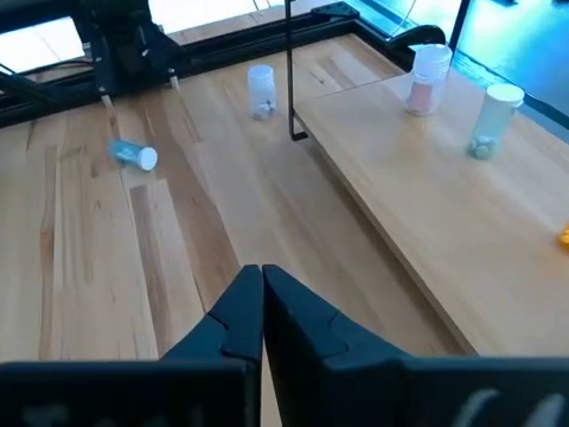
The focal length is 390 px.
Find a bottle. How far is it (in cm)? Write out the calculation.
Location: (430, 67)
Edges: (411, 75), (444, 82)
Apparent size = √((444 - 411)² + (82 - 75)²) = 34 px
Actual size ≈ 3.1 cm
Distance from the camera = focal length × actual size / apparent size = 390 × 3.1 / 34 = 35.6 cm
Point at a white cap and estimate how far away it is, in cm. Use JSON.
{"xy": [507, 94], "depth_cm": 30.6}
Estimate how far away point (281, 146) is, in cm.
46.7
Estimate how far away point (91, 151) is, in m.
0.51
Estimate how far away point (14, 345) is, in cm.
33.1
